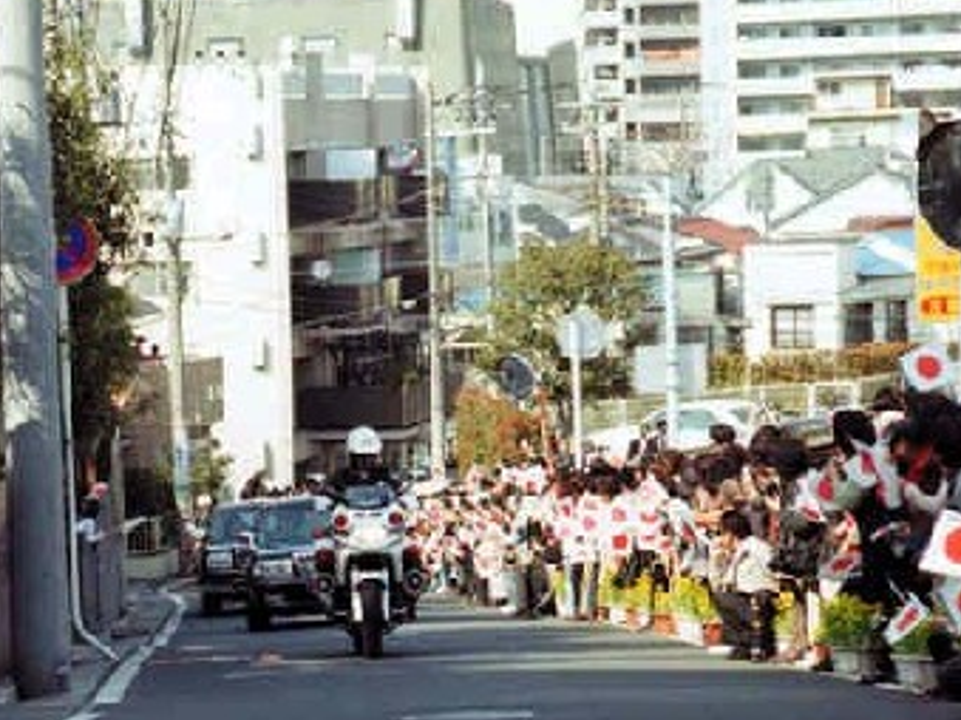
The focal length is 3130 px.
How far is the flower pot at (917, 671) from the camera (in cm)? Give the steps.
Edges: (895, 674), (936, 674)
Actual size ≈ 23.8 cm
Size in the image = 936 − 895 = 41 px
Distance = focal length × actual size ÷ size in the image = 3130 × 23.8 ÷ 41 = 1816.9 cm
